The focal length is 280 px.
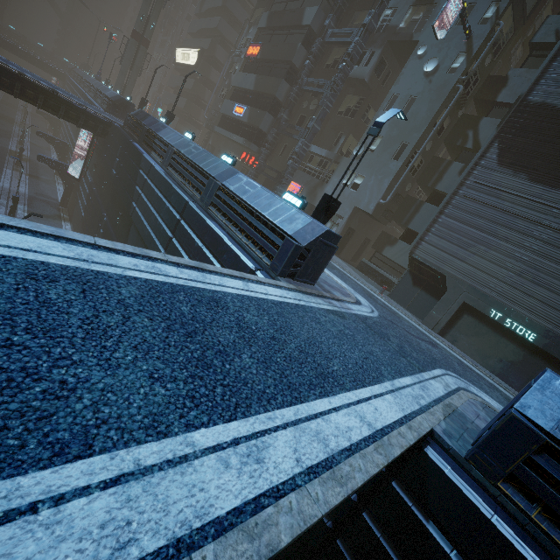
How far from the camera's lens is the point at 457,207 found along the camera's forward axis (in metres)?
15.3

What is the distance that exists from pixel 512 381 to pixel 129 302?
16.2 metres

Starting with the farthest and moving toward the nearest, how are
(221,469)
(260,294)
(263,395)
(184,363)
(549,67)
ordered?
(549,67), (260,294), (263,395), (184,363), (221,469)

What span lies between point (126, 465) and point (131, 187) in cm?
1963

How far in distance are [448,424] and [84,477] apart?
21.0ft

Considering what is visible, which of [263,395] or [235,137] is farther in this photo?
[235,137]

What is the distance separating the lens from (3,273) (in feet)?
10.2

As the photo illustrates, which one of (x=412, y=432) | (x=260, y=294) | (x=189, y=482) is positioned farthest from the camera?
(x=260, y=294)

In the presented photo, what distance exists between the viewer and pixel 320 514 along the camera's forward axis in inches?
101

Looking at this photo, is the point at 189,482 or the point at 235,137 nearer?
the point at 189,482

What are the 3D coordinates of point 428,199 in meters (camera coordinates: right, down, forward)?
(10.45, -5.70, 19.73)

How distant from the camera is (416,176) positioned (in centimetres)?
2127

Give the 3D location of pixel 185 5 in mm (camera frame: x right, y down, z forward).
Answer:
(-20068, -57985, 59188)

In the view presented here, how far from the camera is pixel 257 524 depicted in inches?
87.2

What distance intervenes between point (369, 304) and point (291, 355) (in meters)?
8.54

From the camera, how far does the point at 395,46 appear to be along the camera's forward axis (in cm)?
2216

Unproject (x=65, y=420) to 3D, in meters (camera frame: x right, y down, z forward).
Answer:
(-1.66, 1.08, 2.16)

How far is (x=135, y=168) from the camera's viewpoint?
60.3ft

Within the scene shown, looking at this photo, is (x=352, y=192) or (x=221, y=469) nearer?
(x=221, y=469)

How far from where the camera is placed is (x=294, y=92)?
25.2 meters

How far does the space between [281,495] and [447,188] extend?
21113 mm

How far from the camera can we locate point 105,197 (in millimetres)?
22953

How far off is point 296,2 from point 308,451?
3630cm
